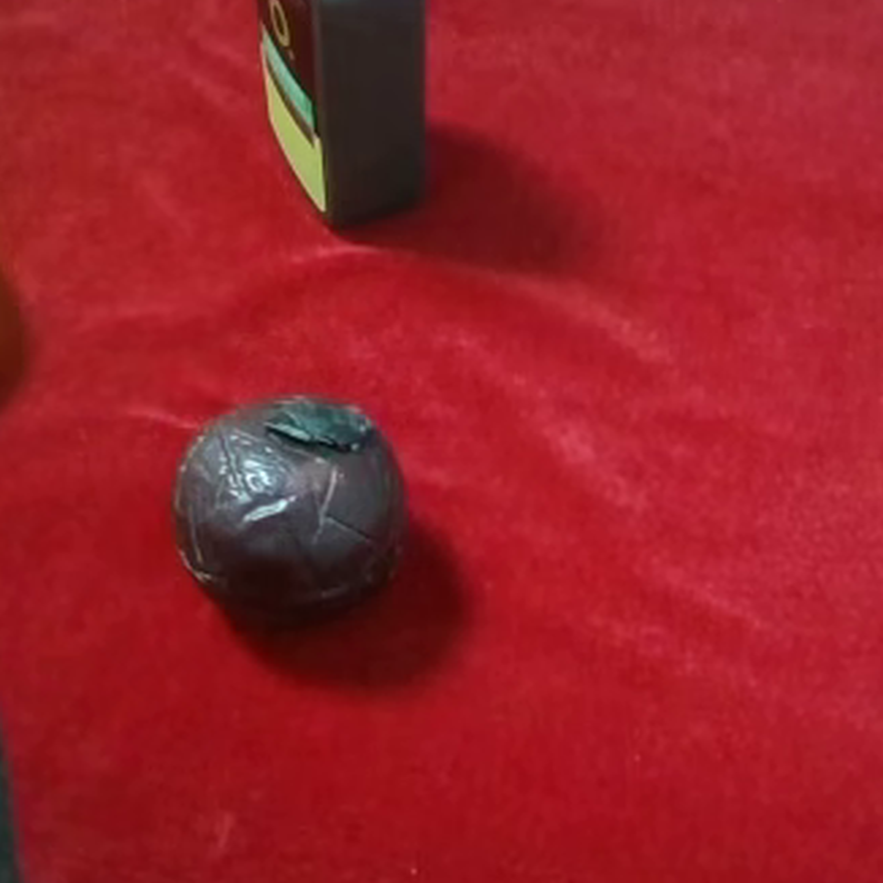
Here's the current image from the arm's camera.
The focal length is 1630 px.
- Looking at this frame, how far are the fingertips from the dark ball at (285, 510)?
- The dark ball at (285, 510) is located 28.1 cm from the end effector's fingertips.
